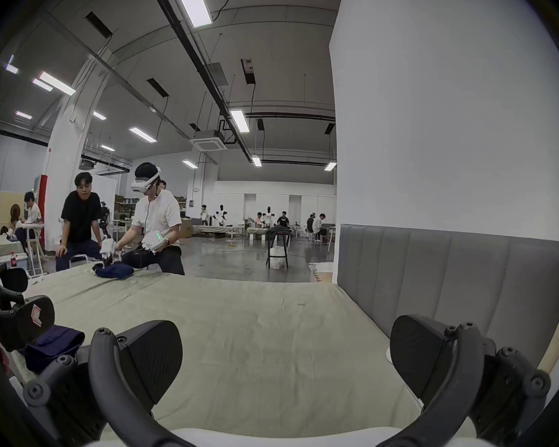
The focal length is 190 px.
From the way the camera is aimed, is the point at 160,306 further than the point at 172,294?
No

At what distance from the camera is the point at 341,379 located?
13.25 inches

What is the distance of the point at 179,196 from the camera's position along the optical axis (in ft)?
28.924

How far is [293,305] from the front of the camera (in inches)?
31.41

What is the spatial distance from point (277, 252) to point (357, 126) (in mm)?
2536

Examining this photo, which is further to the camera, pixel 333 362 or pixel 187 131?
pixel 187 131

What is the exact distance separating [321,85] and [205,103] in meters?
4.326

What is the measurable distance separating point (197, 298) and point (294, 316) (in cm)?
46.6

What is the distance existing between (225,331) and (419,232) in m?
0.693

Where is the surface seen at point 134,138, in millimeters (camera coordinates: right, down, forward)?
(-7617, -4464, 7128)

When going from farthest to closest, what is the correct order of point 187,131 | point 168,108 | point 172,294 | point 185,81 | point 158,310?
point 187,131 → point 168,108 → point 185,81 → point 172,294 → point 158,310

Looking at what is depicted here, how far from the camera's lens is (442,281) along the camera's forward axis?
0.312 metres

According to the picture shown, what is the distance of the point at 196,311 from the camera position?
663mm

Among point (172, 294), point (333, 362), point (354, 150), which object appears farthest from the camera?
point (354, 150)

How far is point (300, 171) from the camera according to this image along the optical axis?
8.869m

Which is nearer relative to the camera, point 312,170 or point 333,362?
point 333,362

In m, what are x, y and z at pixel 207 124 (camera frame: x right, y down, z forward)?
(-3.277, -4.493, 7.288)

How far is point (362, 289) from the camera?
744 mm

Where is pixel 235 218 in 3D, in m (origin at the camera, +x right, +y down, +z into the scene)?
(-2.070, -0.255, 8.472)

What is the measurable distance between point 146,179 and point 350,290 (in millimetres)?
1569

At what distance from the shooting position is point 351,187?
1250mm

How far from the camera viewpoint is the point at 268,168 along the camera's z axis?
28.911 feet

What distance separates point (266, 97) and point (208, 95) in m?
2.121
